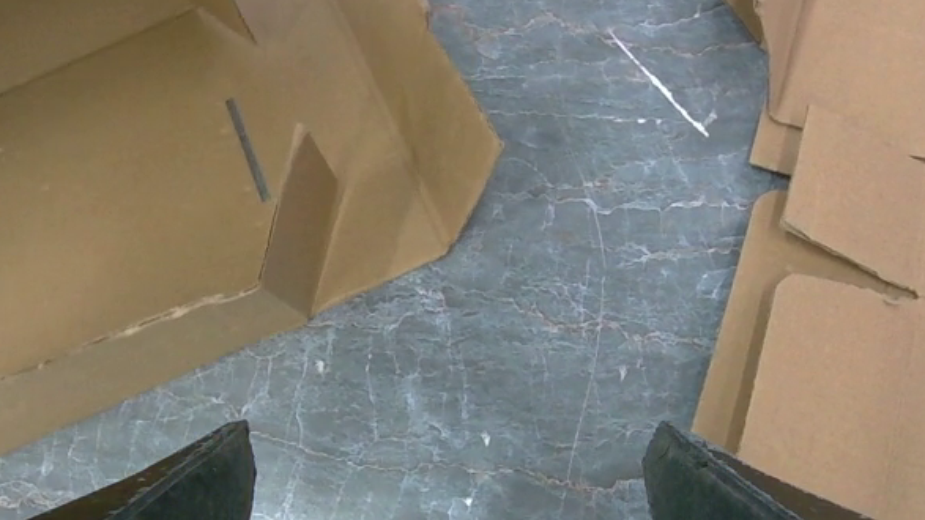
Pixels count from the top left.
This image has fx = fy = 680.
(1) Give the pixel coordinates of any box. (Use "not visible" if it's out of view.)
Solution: (x=27, y=246)
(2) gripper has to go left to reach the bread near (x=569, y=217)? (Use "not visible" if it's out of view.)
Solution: not visible
